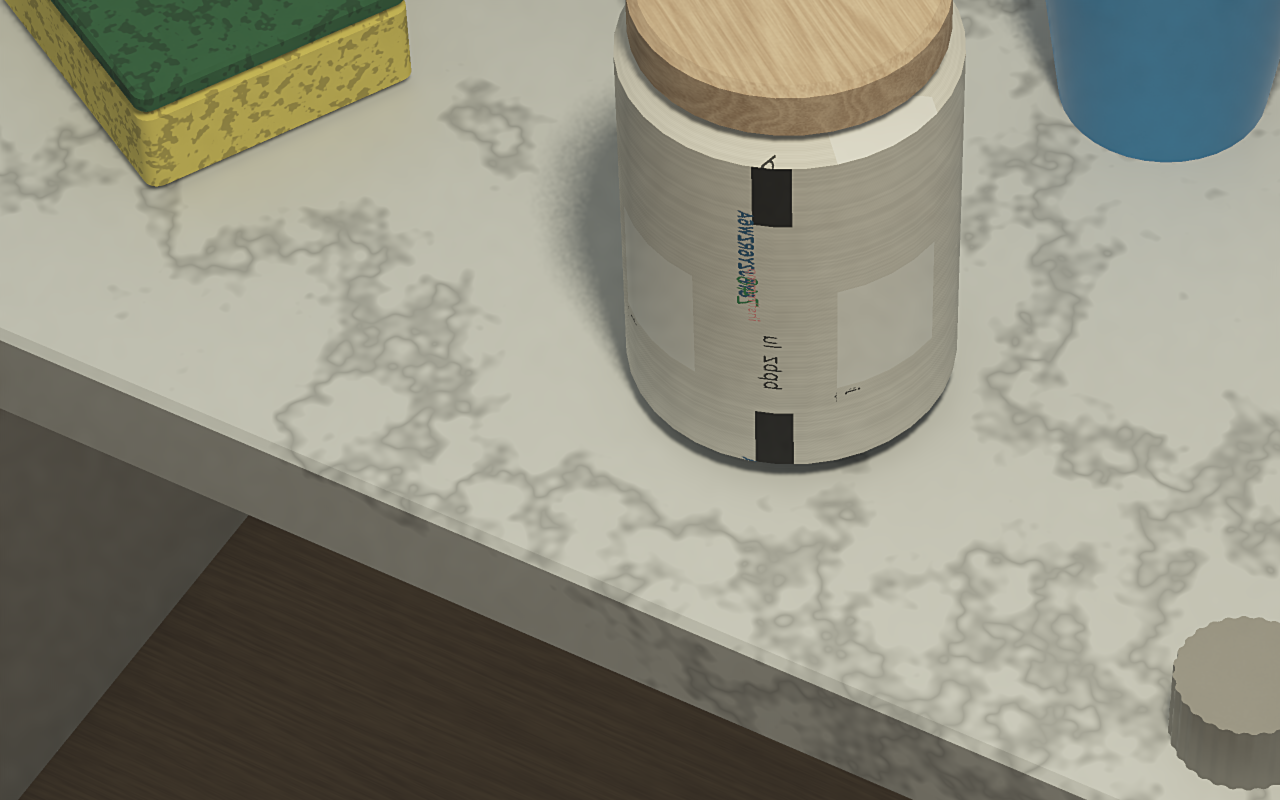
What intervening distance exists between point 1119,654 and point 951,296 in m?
0.091

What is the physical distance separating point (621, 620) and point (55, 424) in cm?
15.6

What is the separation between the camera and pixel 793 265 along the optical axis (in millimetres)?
1059

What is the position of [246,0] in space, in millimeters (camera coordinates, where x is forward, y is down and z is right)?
(1176, -96, -94)

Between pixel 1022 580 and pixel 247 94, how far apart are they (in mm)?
227

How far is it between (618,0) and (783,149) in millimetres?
192

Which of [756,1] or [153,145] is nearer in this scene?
[756,1]

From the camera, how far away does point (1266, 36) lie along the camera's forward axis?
1149 mm

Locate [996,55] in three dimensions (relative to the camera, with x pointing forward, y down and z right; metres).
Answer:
(1.203, -0.085, 0.087)

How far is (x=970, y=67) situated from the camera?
1200mm

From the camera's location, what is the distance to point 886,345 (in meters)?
1.087

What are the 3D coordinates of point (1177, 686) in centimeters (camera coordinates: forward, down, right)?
(104.5, 6.1, 11.5)

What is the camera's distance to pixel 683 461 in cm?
111.7

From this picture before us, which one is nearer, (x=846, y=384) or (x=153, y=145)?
(x=846, y=384)

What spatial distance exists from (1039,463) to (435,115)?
18.2 cm

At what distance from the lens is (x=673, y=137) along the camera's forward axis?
3.425ft

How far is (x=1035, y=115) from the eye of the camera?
118.8 centimetres

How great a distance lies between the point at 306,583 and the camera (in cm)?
195.4

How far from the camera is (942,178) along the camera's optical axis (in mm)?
1066

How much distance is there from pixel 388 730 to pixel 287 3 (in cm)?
76.1
